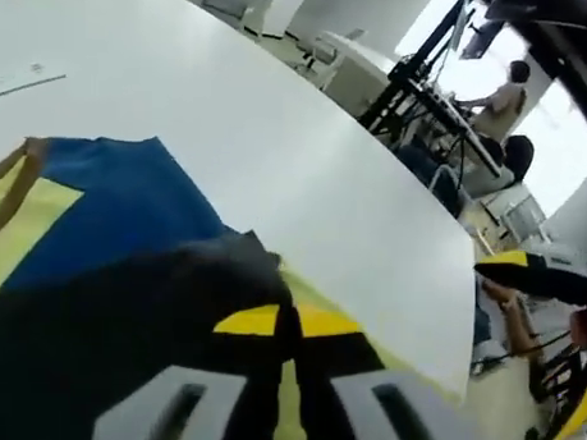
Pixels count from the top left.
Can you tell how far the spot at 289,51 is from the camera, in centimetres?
Maybe 350.3cm.
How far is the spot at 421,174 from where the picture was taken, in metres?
1.527m from the camera.
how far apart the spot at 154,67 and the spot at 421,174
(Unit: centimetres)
158.9cm or so.
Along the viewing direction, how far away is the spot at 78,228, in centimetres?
It's about 13.2cm away.
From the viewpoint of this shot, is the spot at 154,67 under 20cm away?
No.
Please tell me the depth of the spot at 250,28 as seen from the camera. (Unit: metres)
Somewhere near 3.150m.
